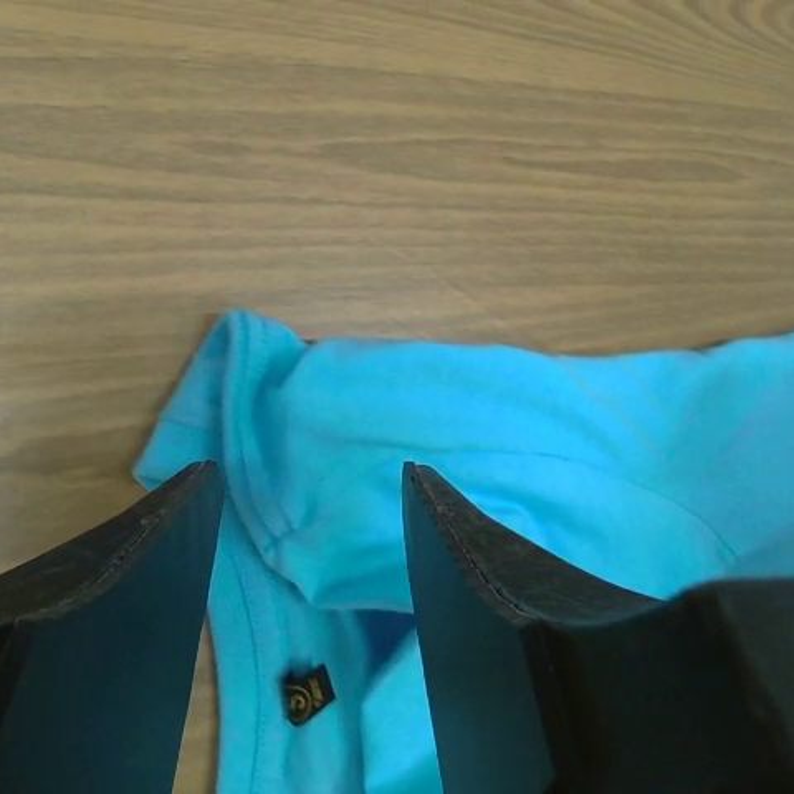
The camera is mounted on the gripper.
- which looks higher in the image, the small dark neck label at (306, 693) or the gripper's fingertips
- the gripper's fingertips
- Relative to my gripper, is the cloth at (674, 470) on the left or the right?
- right
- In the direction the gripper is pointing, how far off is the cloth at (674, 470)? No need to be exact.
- 6 centimeters
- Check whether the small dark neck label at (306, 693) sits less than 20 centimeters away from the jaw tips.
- yes
